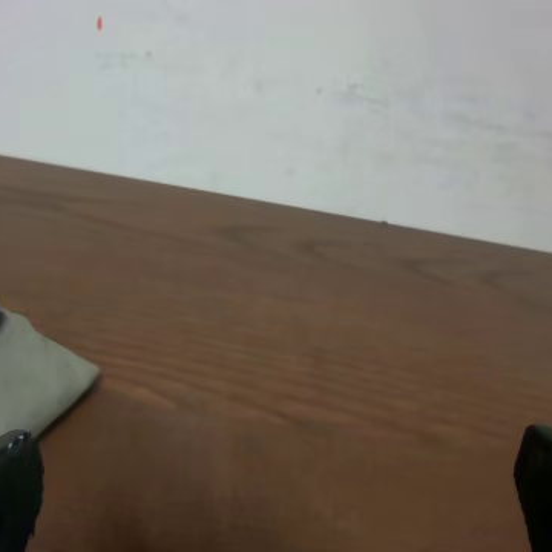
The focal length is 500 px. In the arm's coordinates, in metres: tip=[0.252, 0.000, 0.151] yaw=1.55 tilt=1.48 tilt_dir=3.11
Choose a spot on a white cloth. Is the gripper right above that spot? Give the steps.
White cloth: at (22, 381)
Going straight down, the gripper lands: below the picture
Gap right in the picture ≈ -0.110 m
Gap up in the picture ≈ 0.136 m
Picture right, in the arm's axes = (cos(yaw), sin(yaw)) = (cos(1.55), sin(1.55)) = (0.021, 1.000)
Picture up, in the arm's axes = (-sin(yaw), cos(yaw)) = (-1.000, 0.021)
Move = gap right × picture right + gap up × picture up = -0.110 × (0.021, 1.000) + 0.136 × (-1.000, 0.021) = (-0.138, -0.107) m
Target = tip + move = (0.252, 0.000) + (-0.138, -0.107) = (0.114, -0.107) m
Length of the move = √((-0.138)² + (-0.107)²) = 0.175 m
Lined up (within 0.02 m)? 0.175 ≥ 0.02, so no
